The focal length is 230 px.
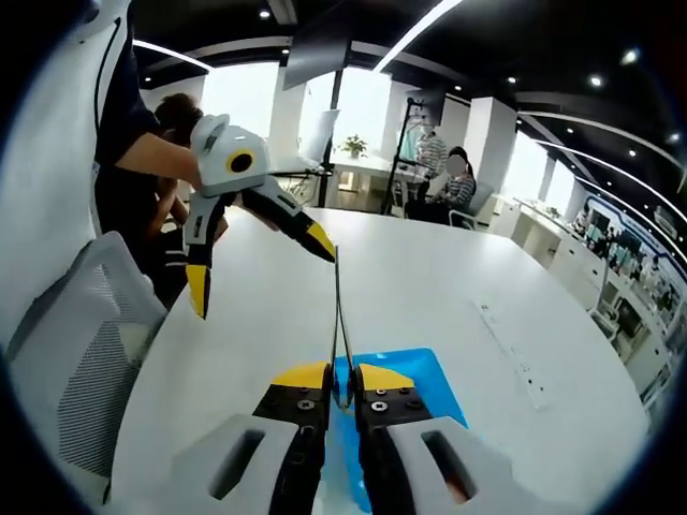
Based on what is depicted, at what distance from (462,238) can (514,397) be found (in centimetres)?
62.7

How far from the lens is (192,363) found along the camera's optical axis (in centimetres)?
22.1

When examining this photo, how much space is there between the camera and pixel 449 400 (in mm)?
191

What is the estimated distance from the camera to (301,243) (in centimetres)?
25.5

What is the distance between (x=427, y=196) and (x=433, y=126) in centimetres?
86.9

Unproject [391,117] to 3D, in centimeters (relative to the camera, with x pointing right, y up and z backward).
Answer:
(88.5, 274.9, -361.3)

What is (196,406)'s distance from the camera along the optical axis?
176 mm

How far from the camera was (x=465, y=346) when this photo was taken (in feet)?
1.051

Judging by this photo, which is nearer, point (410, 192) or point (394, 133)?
point (410, 192)

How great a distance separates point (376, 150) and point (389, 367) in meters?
4.340

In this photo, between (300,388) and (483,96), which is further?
(483,96)

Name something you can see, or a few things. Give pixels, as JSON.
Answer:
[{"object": "tweezers", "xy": [338, 311]}]

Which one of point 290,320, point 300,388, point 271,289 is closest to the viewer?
point 300,388

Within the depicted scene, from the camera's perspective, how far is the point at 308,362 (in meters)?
0.267

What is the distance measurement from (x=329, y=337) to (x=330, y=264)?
0.193 meters

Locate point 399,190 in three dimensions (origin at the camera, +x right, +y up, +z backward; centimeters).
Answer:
(58.3, 75.7, -226.4)

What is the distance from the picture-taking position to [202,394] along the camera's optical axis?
0.627ft

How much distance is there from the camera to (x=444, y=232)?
779 millimetres
